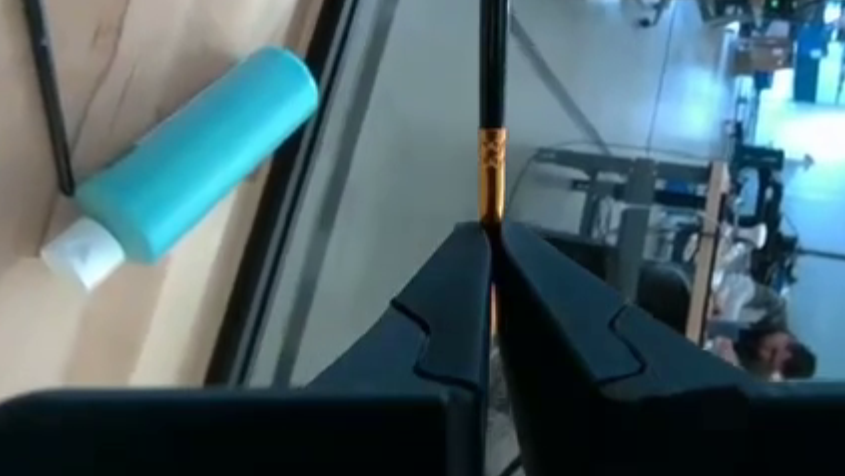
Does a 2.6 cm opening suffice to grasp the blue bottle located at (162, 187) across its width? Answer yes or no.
No
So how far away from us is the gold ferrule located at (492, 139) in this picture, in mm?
Depth: 104 mm.
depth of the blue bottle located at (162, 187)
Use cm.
Its depth is about 30.4 cm.
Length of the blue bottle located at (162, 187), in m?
close to 0.161 m
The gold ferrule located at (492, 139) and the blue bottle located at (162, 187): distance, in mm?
Roughly 244 mm.
